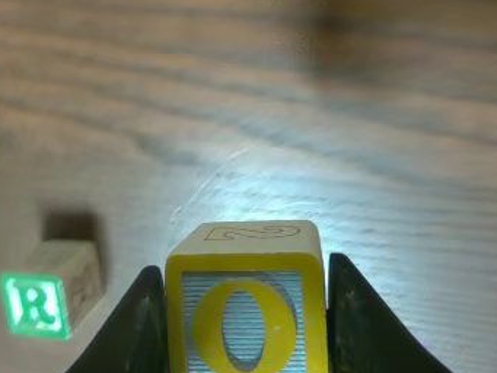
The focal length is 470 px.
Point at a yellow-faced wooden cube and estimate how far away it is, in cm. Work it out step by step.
Position in the image: (245, 274)
Edges: (167, 311), (324, 305)
Apparent size = sqrt((324 - 167)**2 + (311 - 305)**2) = 157 px
Physical size ~ 2.8 cm
Distance = focal length * physical size / apparent size = 470 * 2.8 / 157 = 8.4 cm
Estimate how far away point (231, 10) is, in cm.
17.9
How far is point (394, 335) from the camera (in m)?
0.063
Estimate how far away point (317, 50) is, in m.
0.175
